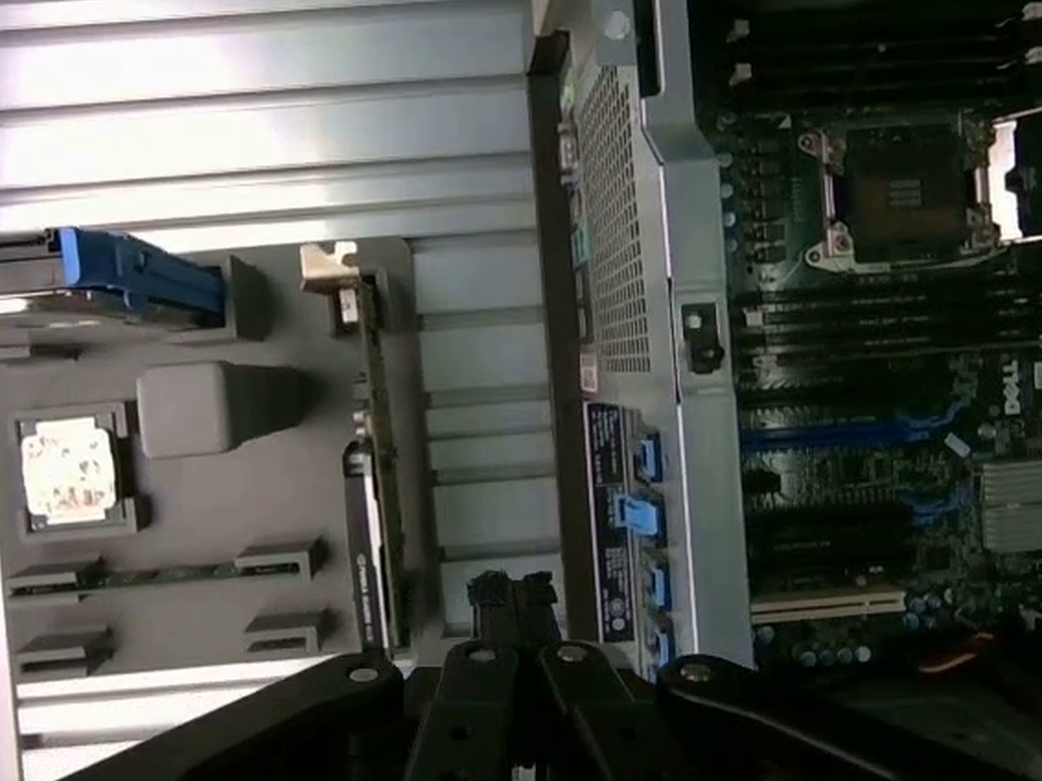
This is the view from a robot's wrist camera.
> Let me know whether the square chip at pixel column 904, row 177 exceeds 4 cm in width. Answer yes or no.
Yes.
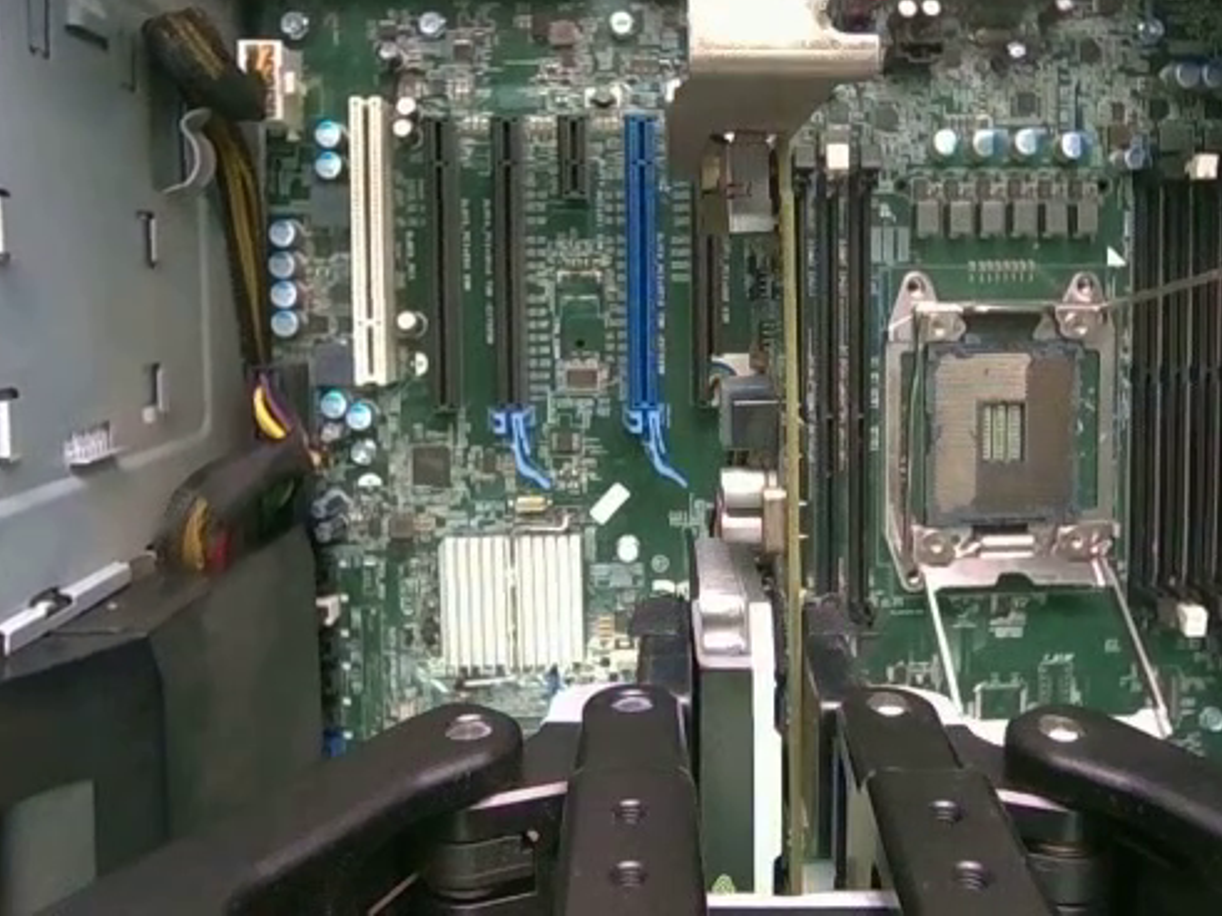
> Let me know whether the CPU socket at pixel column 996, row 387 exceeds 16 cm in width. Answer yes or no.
No.
